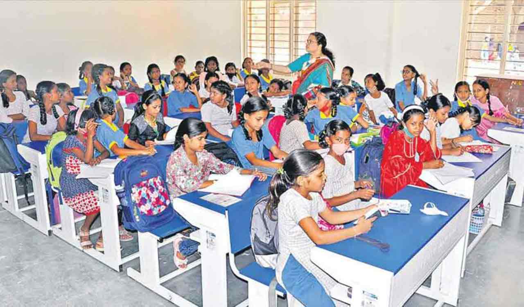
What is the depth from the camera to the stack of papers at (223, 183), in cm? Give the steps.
Edges: (198, 190), (255, 176)
Actual span parallel to the image plane ≈ 39.0 cm
Span in the image = √((255 − 198)² + (190 − 176)²) = 59 px
Focal length ≈ 500 px
Distance from the camera = focal length × actual span / span in the image = 500 × 39.0 / 59 = 330.5 cm
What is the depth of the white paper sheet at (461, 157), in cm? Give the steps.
Edges: (441, 158), (479, 158)
Actual span parallel to the image plane ≈ 30.5 cm
Span in the image = 479 − 441 = 38 px
Distance from the camera = focal length × actual span / span in the image = 500 × 30.5 / 38 = 401.3 cm
